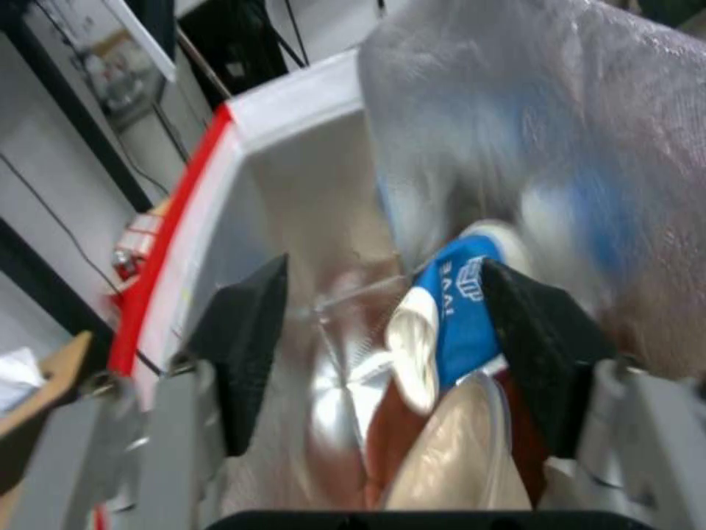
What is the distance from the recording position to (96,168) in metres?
1.092

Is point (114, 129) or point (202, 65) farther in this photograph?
point (202, 65)

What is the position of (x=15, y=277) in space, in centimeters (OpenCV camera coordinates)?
(-64.6, 1.6, 67.5)

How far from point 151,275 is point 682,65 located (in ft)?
0.895

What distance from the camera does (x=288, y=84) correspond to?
0.265 metres

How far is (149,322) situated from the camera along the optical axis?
0.170 m

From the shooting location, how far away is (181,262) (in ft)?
0.638

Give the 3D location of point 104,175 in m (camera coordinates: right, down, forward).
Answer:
(-0.785, -0.214, 1.114)

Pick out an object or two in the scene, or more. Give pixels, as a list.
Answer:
- blue paper cup (460, 311)
- beige bowl (448, 457)

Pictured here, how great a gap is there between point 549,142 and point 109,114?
1650 millimetres

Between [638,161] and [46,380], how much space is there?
77.0cm

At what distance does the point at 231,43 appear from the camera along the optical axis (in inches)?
84.25

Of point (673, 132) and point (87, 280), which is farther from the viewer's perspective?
point (87, 280)

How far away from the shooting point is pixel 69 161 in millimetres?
985

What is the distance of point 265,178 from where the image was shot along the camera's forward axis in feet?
0.901

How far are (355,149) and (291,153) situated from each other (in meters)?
0.052

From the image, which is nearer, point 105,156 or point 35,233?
point 35,233

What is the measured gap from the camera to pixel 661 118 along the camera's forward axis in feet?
0.581
